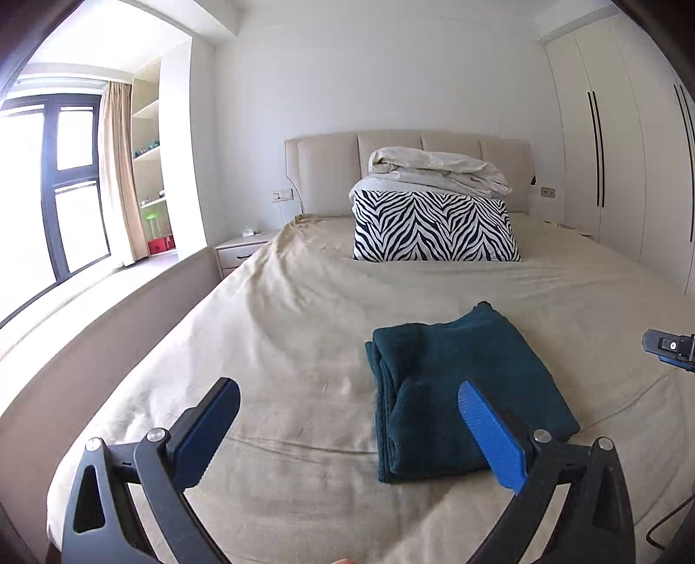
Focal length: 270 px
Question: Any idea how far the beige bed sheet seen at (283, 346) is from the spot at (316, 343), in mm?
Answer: 55 millimetres or so.

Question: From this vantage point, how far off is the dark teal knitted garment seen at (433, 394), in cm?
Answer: Somewhere near 27.5 centimetres.

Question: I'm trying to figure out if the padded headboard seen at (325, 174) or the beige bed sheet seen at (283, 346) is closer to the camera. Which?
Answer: Looks like the beige bed sheet.

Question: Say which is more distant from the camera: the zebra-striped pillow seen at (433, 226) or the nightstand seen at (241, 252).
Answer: the nightstand

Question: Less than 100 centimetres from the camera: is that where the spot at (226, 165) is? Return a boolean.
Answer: False

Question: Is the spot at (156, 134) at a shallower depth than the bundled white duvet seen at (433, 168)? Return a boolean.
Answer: False

